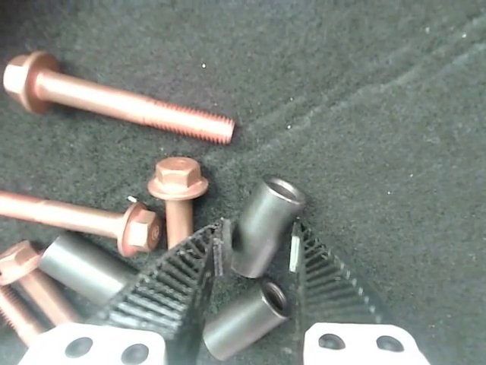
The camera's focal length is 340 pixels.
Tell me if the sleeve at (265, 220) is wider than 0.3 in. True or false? true
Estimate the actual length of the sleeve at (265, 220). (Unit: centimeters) Maybe 4.2 cm.
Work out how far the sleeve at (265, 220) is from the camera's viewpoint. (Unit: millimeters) 134 mm from the camera.
